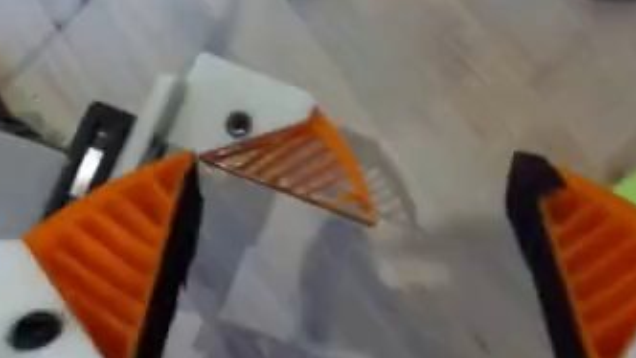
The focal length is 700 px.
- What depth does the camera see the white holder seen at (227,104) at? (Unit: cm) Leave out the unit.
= 28.2
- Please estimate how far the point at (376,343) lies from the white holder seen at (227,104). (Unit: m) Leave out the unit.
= 0.221
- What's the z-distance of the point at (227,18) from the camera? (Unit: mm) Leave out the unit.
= 465
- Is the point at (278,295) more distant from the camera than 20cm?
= Yes
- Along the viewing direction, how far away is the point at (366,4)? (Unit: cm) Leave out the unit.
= 44.9
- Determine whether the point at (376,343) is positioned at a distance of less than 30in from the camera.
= Yes
